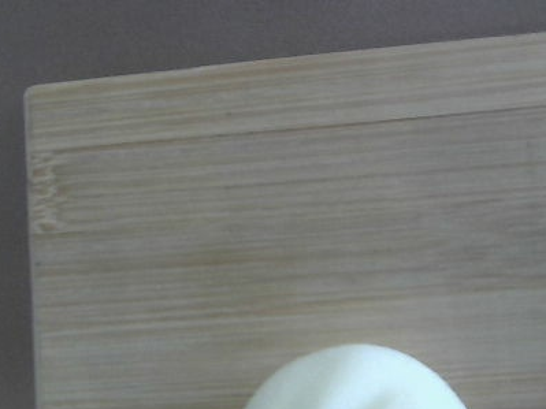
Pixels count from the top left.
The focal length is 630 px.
### Depth estimate for pixel column 364, row 119, please. [cm]
The camera sees pixel column 364, row 119 at a depth of 16.6 cm.

### Depth of pixel column 6, row 356 from the viewer (cm)?
In camera coordinates, pixel column 6, row 356 has a depth of 19.2 cm.

### Compute the depth of pixel column 66, row 292 in camera coordinates. [cm]
Pixel column 66, row 292 has a depth from the camera of 17.3 cm.

### Based on this photo, what's the distance between pixel column 233, row 97 and pixel column 66, row 292 (cm)?
Measured point to point, pixel column 233, row 97 and pixel column 66, row 292 are 6.9 cm apart.

